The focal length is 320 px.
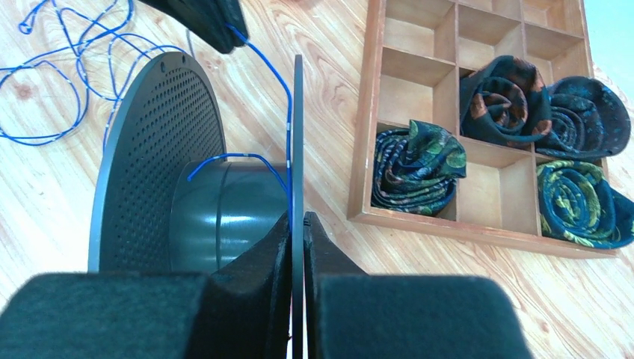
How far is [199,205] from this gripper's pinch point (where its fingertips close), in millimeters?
51

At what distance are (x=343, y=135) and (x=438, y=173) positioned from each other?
0.351 ft

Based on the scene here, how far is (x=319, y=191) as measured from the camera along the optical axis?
32.0 centimetres

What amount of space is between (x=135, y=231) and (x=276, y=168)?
7.7 centimetres

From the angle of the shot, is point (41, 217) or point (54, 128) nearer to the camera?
point (41, 217)

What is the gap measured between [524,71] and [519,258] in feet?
0.636

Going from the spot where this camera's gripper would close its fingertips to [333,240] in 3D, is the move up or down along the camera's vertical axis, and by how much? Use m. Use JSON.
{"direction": "down", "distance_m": 0.041}

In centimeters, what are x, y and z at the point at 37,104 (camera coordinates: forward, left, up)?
(29.4, 25.5, 6.8)

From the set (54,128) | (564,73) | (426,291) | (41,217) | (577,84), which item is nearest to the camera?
(426,291)

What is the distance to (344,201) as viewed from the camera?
1.057ft

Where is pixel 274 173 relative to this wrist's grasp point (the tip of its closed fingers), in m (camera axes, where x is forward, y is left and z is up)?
(0.023, 0.015, 0.022)

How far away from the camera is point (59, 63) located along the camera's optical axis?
1.010 ft

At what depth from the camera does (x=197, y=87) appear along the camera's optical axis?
0.184m

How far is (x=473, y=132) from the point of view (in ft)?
1.029

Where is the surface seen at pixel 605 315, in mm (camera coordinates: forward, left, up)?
(340, -310, -146)

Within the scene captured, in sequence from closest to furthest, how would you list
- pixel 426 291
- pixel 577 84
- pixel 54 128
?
pixel 426 291 < pixel 54 128 < pixel 577 84

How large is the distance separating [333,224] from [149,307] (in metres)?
0.287

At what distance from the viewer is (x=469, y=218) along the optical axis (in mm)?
338

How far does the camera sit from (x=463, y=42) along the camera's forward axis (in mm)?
405

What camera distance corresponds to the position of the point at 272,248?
3.84 inches

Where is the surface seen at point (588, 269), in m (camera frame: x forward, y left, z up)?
(0.352, -0.302, -0.102)

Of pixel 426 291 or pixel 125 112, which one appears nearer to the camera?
pixel 426 291

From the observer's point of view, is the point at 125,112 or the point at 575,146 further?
the point at 575,146

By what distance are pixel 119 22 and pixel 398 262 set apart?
0.375m

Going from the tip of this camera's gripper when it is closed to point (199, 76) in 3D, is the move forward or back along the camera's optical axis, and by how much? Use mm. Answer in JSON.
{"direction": "forward", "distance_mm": 37}

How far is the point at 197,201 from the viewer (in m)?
0.157

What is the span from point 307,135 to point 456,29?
20.1 centimetres
